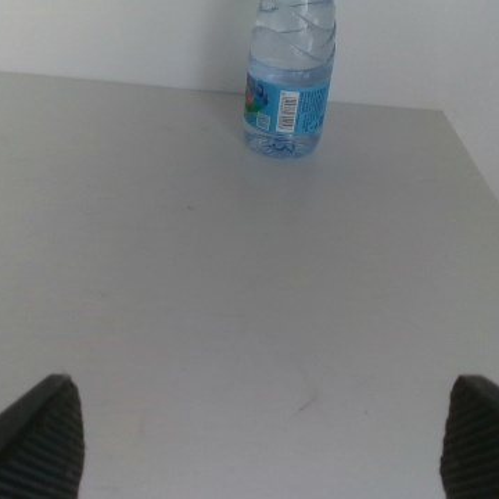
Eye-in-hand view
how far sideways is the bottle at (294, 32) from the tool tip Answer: Right: 3.7 cm
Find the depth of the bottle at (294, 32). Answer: 46.5 cm
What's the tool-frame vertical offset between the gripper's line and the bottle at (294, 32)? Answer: Up: 6.0 cm
